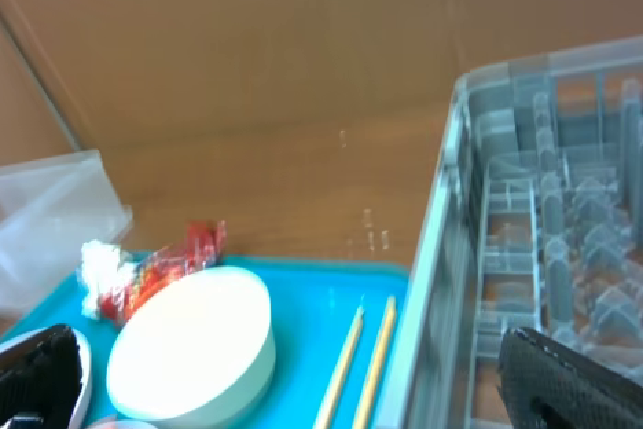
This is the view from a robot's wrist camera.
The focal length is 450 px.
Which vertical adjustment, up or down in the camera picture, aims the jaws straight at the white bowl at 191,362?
down
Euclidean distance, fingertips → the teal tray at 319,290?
27.8 centimetres
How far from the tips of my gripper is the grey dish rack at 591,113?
37.5 centimetres
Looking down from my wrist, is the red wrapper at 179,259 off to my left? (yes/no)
yes
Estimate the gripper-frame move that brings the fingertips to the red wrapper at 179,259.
10.9 centimetres left, then 17.1 centimetres down, then 29.0 centimetres forward
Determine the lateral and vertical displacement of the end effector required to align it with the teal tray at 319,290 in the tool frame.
2.3 centimetres right, then 15.9 centimetres down
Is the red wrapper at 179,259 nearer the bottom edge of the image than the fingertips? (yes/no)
no
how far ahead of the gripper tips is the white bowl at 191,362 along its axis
16.8 centimetres
